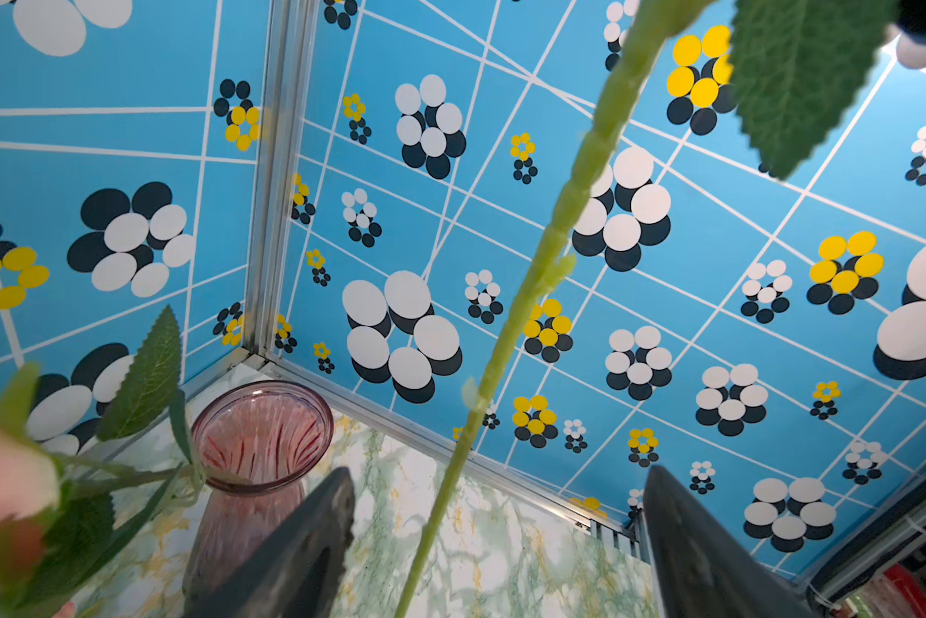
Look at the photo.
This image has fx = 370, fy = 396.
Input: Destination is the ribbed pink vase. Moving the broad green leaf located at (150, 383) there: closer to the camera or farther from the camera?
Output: farther
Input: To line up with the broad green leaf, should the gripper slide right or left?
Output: left
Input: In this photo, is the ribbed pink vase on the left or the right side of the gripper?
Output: left
